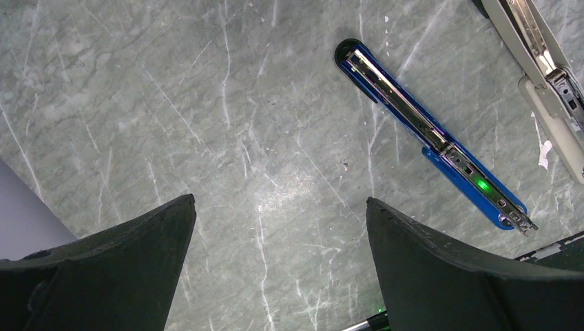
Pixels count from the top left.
Question: what depth is the blue stapler at pixel (427, 132) at
In centimetres, please. Leave out the unit.
Answer: 28.1

Question: Of the spot at (254, 105) and the spot at (117, 258), which lies nearer to the camera?
Answer: spot at (117, 258)

Question: From where this photo was taken, how far away is the spot at (378, 181) (centimetres)? Leave out the unit.
Answer: 32.2

Question: Is the spot at (109, 115) less than 10 cm out from the lens?
Answer: no

Question: Say how far the spot at (128, 20) is from the blue stapler at pixel (427, 132). In centimetres, please. Leave out the unit.
Answer: 29.2

Question: In this picture, how far from the camera is the spot at (128, 20) (centimetres)? Leave out the unit.
Answer: 26.3

Question: Please tell me the depth of the spot at (173, 225) as seen from the camera. In centimetres, please. Leave out the unit.
Answer: 12.1

